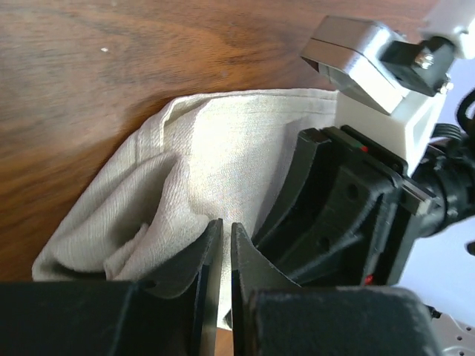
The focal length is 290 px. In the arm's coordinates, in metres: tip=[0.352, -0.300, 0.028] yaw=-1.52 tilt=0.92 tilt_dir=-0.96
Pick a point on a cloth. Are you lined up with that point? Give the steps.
Cloth: at (208, 159)
Going straight down, the gripper lands at: (222, 226)
Offset right in the image ≈ 0.005 m, ignoring height (the point only appears left of the landing spot because of the viewpoint)
Offset up in the image ≈ 0.032 m
Image right, in the arm's axes = (cos(yaw), sin(yaw)) = (cos(-1.52), sin(-1.52)) = (0.051, -0.999)
Image up, in the arm's axes = (-sin(yaw), cos(yaw)) = (0.999, 0.051)
Move = offset right · image right + offset up · image up = 0.005 · (0.051, -0.999) + 0.032 · (0.999, 0.051) = (0.032, -0.003) m
Goal = tip + move = (0.352, -0.300) + (0.032, -0.003) = (0.384, -0.303) m
Distance to move = √(0.032² + (-0.003)²) = 0.032 m
Lined up (within 0.02 m)? 0.032 ≥ 0.02, so no
